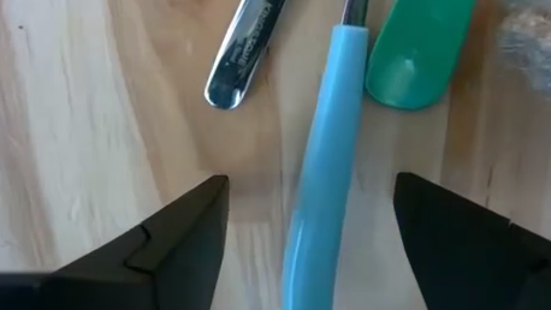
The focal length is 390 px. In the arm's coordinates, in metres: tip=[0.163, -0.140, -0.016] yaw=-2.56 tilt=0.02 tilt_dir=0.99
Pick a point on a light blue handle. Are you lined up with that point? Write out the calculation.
Light blue handle: at (329, 158)
Where the gripper would land: (313, 189)
Error right in the picture ≈ 0.003 m
Error up in the picture ≈ 0.014 m
Picture right, in the arm's axes = (cos(yaw), sin(yaw)) = (cos(-2.56), sin(-2.56)) = (-0.836, -0.549)
Picture up, in the arm's axes = (-sin(yaw), cos(yaw)) = (0.549, -0.836)
Move = error right × picture right + error up × picture up = 0.003 × (-0.836, -0.549) + 0.014 × (0.549, -0.836) = (0.005, -0.013) m
New position = tip + move = (0.163, -0.140) + (0.005, -0.013) = (0.168, -0.153) m
Distance to move = √(0.005² + (-0.013)²) = 0.014 m
Lined up (within 0.02 m)? 0.014 < 0.02, so yes
